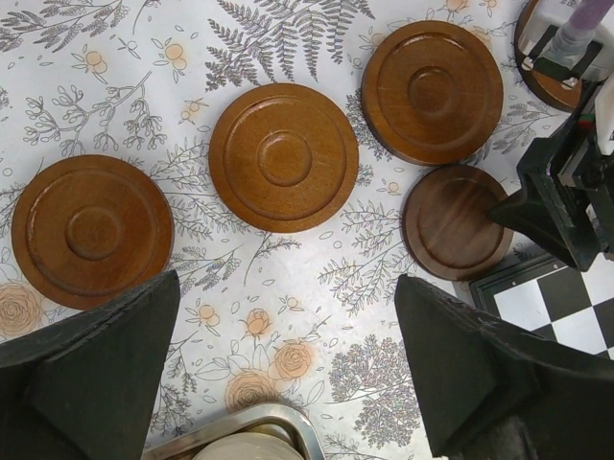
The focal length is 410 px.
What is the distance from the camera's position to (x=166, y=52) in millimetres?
301

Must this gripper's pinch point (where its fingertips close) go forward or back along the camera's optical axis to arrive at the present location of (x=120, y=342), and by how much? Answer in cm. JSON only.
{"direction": "back", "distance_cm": 5.2}

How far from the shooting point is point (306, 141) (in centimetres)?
30.5

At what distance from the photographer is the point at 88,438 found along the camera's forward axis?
8.2 cm

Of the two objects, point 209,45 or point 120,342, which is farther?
point 209,45

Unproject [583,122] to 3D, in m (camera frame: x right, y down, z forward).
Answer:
(0.136, -0.053, 0.206)

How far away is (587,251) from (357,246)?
14.6 cm

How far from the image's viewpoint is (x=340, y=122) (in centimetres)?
30.5

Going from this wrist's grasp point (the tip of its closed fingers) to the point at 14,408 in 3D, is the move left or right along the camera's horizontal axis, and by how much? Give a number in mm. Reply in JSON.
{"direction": "left", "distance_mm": 36}

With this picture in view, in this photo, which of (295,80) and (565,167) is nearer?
(565,167)

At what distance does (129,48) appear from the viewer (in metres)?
0.297

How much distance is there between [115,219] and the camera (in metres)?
0.287

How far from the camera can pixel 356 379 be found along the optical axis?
1.037 ft

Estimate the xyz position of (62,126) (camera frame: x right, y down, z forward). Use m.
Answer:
(-0.176, -0.075, 0.290)

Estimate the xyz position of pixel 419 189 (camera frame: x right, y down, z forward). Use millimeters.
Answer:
(86, -31, 318)

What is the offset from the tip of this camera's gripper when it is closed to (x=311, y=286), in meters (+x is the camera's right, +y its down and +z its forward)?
(0.010, 0.022, 0.163)

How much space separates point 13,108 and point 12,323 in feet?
0.505

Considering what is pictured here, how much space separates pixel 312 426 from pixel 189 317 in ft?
0.397

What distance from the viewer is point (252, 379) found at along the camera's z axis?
30.6 centimetres

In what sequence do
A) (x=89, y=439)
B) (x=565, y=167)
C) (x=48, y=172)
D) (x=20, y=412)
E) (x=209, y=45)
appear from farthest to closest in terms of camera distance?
(x=209, y=45)
(x=48, y=172)
(x=565, y=167)
(x=89, y=439)
(x=20, y=412)

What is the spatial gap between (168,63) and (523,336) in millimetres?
297

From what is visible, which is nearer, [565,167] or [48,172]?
[565,167]

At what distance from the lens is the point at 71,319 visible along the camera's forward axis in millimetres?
95

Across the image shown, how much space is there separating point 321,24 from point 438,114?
113 millimetres

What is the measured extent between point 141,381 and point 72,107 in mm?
255

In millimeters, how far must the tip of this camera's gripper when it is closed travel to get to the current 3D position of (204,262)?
168

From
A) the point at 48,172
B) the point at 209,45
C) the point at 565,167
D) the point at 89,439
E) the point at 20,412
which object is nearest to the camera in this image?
the point at 20,412
